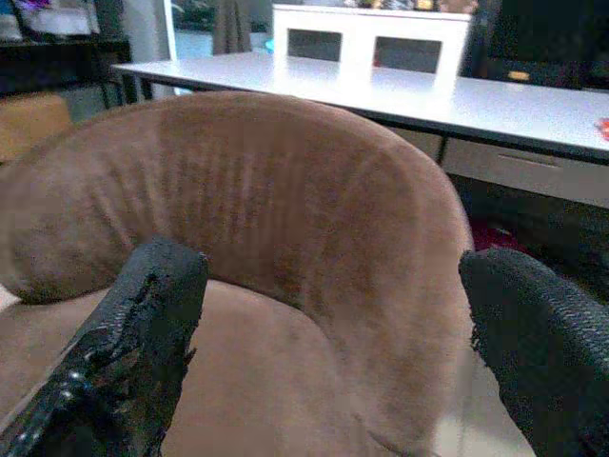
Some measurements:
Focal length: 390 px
estimated depth of the spot at pixel (x=382, y=375): 51.1 cm
the spot at pixel (x=37, y=209) depth estimate: 68.0 cm
the spot at pixel (x=376, y=308) distance from lens: 53.4 cm
the spot at pixel (x=406, y=185) distance from the spot at pixel (x=376, y=308): 19.6 cm
farther from lens, the spot at pixel (x=29, y=222) or the spot at pixel (x=374, y=419): the spot at pixel (x=29, y=222)
the spot at pixel (x=572, y=348) camera distance: 6.5 cm
dist the spot at pixel (x=29, y=222) to the spot at pixel (x=572, y=348): 80.8 cm
lens-to-spot at pixel (x=406, y=185) distance: 59.3 cm
